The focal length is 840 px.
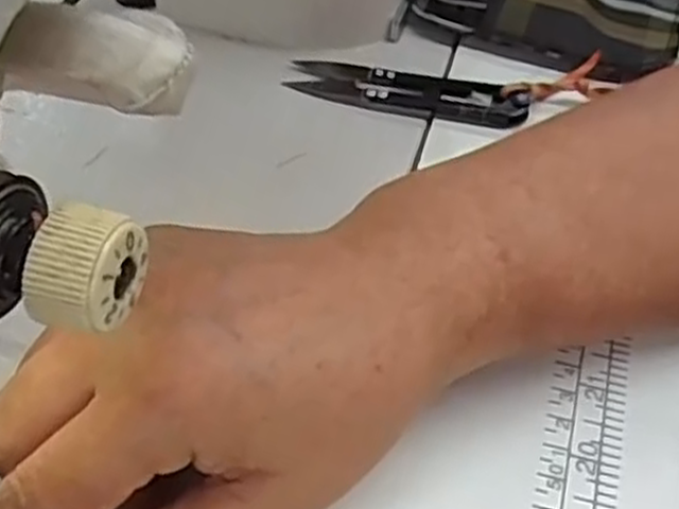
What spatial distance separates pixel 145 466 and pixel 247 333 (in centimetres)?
3.7

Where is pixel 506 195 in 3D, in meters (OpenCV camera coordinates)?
(0.049, -0.017, 0.241)

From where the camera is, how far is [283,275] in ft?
0.730

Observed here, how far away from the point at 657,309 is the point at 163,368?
150 mm

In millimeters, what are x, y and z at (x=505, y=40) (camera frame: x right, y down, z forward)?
(75, -97, 368)

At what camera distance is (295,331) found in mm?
209

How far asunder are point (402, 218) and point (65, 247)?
126mm

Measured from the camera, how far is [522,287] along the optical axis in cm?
23.1

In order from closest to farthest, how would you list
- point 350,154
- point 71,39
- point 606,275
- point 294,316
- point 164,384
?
1. point 71,39
2. point 164,384
3. point 294,316
4. point 606,275
5. point 350,154

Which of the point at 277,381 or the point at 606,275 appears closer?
the point at 277,381

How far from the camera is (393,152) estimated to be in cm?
36.1

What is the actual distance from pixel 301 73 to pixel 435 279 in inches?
6.61

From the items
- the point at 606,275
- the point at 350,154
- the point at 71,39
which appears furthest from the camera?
the point at 350,154

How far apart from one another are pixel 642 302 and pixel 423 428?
76 millimetres

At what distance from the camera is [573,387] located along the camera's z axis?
0.262m

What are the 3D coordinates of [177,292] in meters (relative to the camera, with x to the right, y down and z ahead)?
(-0.039, 0.009, 0.206)

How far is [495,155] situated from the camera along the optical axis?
10.26 inches

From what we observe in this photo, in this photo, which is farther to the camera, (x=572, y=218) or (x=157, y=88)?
(x=572, y=218)

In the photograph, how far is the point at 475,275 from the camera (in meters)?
0.228

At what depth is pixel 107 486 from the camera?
0.632ft

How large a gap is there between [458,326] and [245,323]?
59 millimetres

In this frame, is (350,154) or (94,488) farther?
(350,154)

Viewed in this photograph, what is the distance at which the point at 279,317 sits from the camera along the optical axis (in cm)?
21.1
